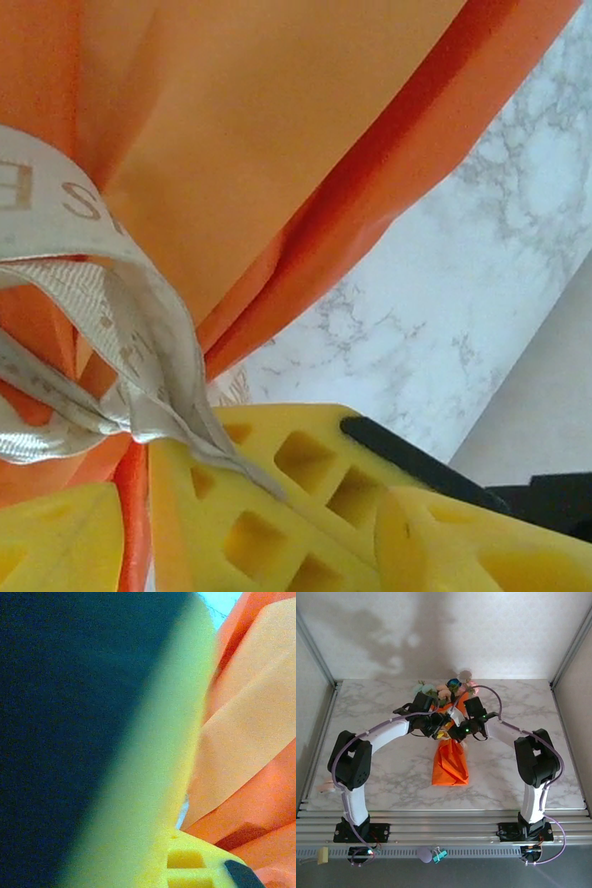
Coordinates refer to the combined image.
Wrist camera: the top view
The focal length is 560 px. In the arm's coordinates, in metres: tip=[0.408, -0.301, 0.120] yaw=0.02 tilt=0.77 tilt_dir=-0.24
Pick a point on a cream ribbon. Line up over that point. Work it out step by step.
Cream ribbon: pixel (4, 200)
Going straight down, the gripper lands at: (195, 462)
Error right in the image ~ -0.011 m
Error up in the image ~ 0.046 m
Image right, in the arm's axes = (cos(yaw), sin(yaw)) = (cos(0.02), sin(0.02)) = (1.000, 0.020)
Image up, in the arm's axes = (-sin(yaw), cos(yaw)) = (-0.020, 1.000)
Move = error right * image right + error up * image up = -0.011 * (1.000, 0.020) + 0.046 * (-0.020, 1.000) = (-0.012, 0.046) m
Goal = tip + move = (0.408, -0.301) + (-0.012, 0.046) = (0.396, -0.255) m
Length of the move = sqrt((-0.012)**2 + 0.046**2) = 0.048 m
Already lined up (within 0.02 m)? 0.048 >= 0.02, so no
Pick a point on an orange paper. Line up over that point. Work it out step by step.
Orange paper: pixel (262, 144)
Going straight down, the gripper lands at: (195, 462)
Error right in the image ~ 0.035 m
Error up in the image ~ 0.044 m
Image right, in the arm's axes = (cos(yaw), sin(yaw)) = (cos(0.02), sin(0.02)) = (1.000, 0.020)
Image up, in the arm's axes = (-sin(yaw), cos(yaw)) = (-0.020, 1.000)
Move = error right * image right + error up * image up = 0.035 * (1.000, 0.020) + 0.044 * (-0.020, 1.000) = (0.034, 0.045) m
Goal = tip + move = (0.408, -0.301) + (0.034, 0.045) = (0.442, -0.256) m
Length of the move = sqrt(0.034**2 + 0.045**2) = 0.056 m
Already lined up (within 0.02 m)? 0.056 >= 0.02, so no
